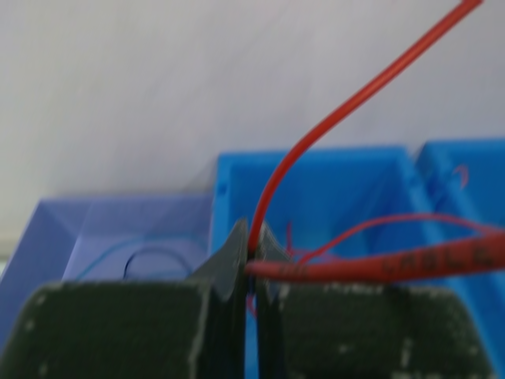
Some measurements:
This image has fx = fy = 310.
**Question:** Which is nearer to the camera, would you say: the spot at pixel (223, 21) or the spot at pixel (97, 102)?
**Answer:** spot at pixel (223, 21)

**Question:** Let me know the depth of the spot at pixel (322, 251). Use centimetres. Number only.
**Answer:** 29.3

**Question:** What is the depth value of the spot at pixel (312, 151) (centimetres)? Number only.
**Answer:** 24.3

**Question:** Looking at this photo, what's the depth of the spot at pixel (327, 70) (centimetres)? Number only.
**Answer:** 19.4

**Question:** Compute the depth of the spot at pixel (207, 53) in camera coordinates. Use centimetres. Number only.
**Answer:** 18.3

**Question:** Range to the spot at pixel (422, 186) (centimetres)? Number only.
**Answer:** 22.0

